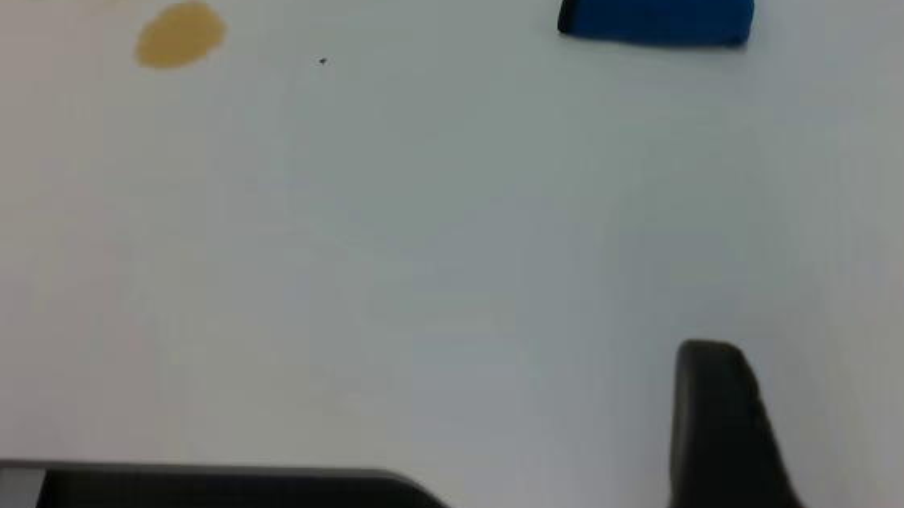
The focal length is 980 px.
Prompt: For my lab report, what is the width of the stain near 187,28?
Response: Roughly 54mm.

